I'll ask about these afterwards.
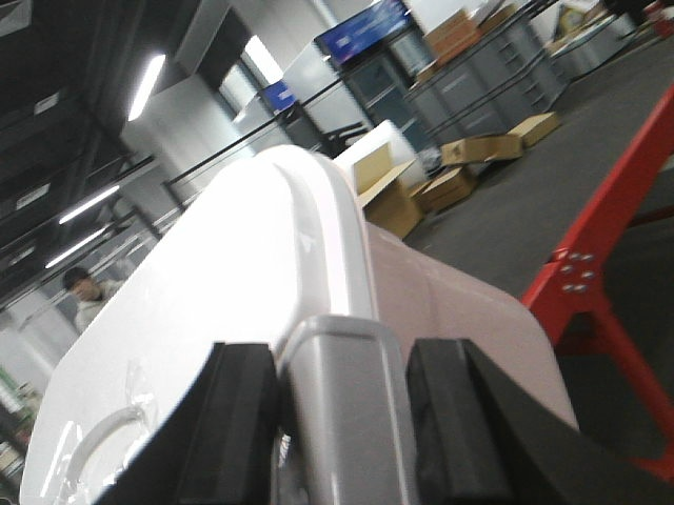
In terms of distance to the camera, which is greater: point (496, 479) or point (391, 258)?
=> Point (391, 258)
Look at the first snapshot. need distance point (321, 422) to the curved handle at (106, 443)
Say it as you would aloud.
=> Fifteen centimetres
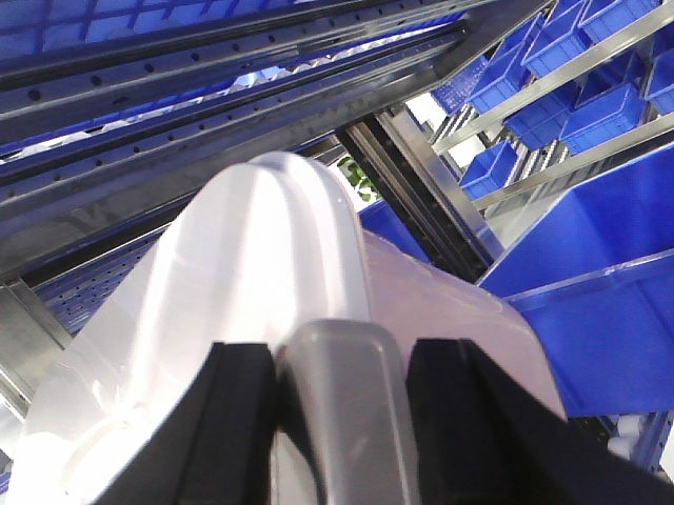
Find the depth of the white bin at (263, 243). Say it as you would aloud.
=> Fourteen centimetres
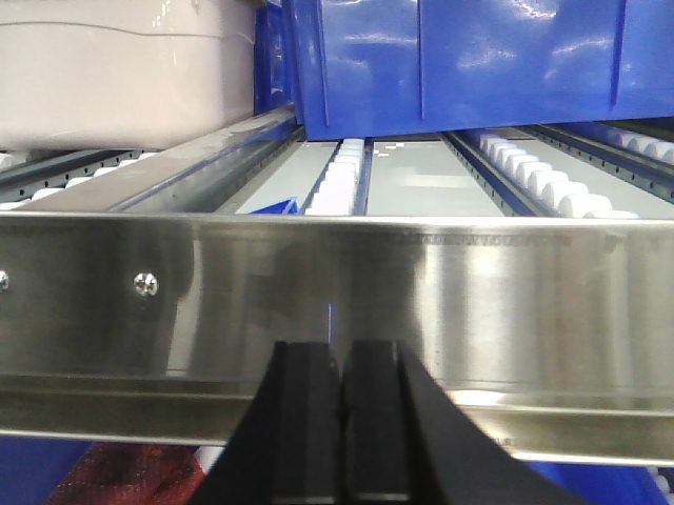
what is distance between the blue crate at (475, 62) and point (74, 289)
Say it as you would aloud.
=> Forty-six centimetres
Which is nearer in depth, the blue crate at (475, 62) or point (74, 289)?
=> Point (74, 289)
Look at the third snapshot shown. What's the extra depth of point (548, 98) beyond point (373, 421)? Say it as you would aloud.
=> Forty-six centimetres
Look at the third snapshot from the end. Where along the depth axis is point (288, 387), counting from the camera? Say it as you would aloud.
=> Eleven centimetres
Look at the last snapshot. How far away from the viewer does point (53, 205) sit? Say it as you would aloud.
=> Twenty-one centimetres
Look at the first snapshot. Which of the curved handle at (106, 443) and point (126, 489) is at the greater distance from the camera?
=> The curved handle at (106, 443)
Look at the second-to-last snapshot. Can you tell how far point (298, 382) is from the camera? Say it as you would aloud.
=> Ten centimetres
